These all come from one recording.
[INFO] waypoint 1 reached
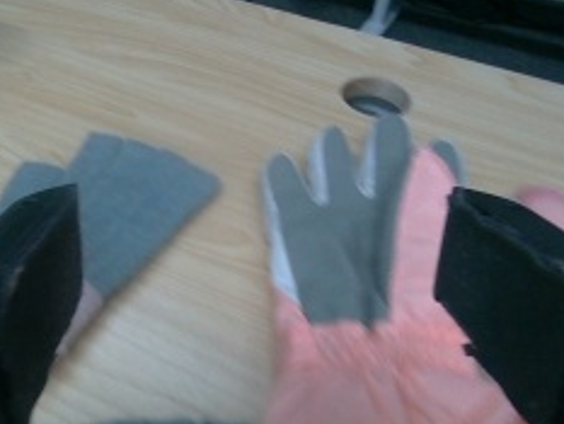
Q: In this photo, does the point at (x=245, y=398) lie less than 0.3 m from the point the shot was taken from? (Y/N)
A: Y
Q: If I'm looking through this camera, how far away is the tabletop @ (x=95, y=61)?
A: Approx. 0.39 m
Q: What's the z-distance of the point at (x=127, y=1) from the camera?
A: Approx. 0.46 m
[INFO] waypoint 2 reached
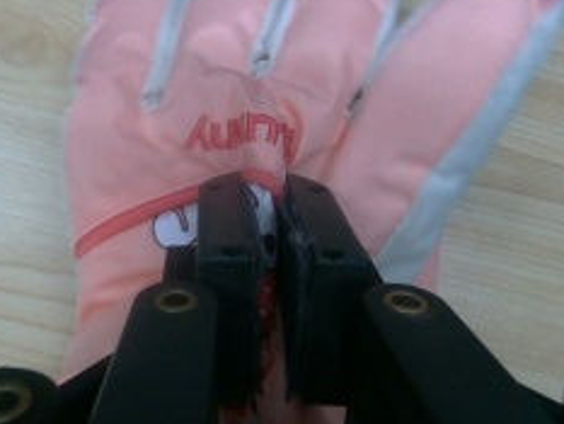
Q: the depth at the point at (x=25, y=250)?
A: Approx. 0.14 m
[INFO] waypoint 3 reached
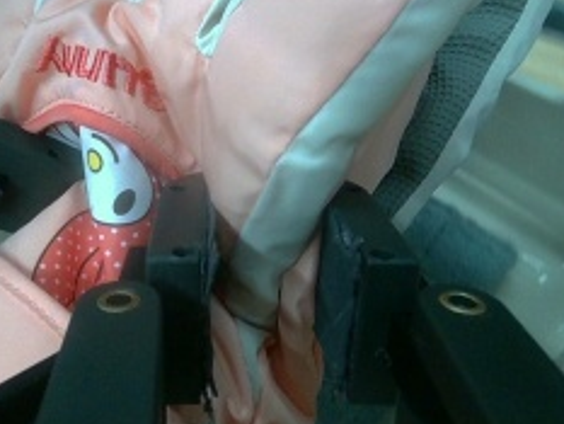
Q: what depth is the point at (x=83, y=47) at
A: Approx. 0.10 m
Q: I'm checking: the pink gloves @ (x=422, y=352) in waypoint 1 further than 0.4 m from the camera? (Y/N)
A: N
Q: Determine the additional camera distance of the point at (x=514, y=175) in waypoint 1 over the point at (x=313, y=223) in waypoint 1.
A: Approx. 0.09 m
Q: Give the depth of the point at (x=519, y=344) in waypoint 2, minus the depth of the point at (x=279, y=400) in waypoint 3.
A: 0.06 m
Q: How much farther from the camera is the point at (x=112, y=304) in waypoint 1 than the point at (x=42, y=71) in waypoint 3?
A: 0.14 m
